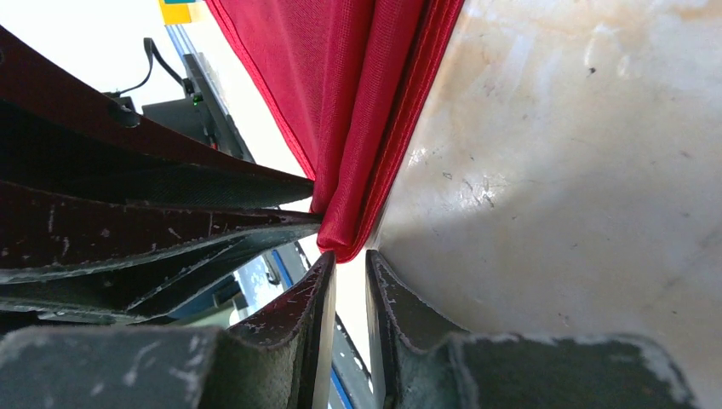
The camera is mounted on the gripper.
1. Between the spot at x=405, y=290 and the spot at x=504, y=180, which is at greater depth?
The spot at x=405, y=290
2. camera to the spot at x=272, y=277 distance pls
34 centimetres
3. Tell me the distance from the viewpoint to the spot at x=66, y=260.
8 centimetres
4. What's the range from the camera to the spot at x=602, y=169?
6 centimetres
